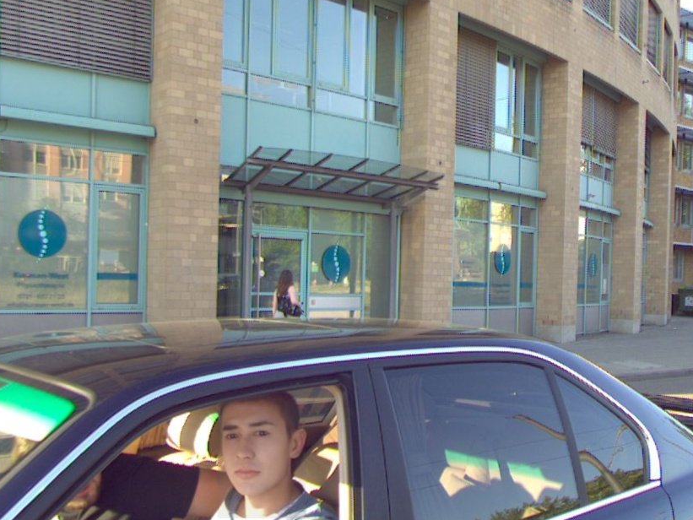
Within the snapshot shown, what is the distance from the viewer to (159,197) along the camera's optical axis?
524 inches

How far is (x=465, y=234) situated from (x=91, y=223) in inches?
339

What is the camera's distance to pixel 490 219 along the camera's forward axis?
22.3 m

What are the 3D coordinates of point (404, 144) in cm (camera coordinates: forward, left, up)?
(1703, -120, 225)

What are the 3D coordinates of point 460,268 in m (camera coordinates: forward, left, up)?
(18.49, -2.56, -0.18)

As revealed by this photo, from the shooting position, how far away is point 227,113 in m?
14.5

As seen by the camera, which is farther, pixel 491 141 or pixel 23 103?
pixel 491 141

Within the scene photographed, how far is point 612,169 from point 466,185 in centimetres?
867

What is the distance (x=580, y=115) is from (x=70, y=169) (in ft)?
40.5

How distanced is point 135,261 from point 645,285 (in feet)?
71.1

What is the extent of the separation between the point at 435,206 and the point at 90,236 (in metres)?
6.72

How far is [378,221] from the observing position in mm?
17176

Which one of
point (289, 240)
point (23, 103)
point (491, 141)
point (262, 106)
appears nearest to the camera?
point (23, 103)

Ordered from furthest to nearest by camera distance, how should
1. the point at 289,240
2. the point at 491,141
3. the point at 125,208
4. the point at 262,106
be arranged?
the point at 491,141 > the point at 289,240 > the point at 262,106 > the point at 125,208

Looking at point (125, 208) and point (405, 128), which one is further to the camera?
point (405, 128)

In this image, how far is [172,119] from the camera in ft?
43.0

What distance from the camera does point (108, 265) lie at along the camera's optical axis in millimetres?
13295

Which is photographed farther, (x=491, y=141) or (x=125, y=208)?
(x=491, y=141)

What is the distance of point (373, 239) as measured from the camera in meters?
16.8

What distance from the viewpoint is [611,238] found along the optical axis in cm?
2513

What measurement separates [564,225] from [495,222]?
2.30 meters

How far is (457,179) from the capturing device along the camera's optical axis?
18.3 meters

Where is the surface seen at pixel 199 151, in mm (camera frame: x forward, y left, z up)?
(13342, 2270, 1624)
